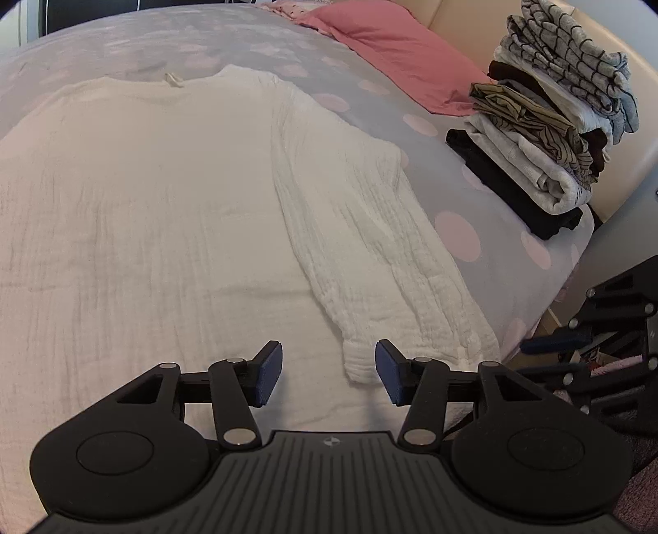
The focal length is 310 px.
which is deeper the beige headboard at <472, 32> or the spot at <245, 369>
beige headboard at <472, 32>
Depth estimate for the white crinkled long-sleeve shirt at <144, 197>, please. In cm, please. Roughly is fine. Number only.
22
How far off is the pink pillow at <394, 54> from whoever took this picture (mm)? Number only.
660
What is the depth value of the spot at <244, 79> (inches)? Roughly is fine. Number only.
16
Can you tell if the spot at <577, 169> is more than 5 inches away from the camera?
yes
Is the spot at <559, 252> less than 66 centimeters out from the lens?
yes
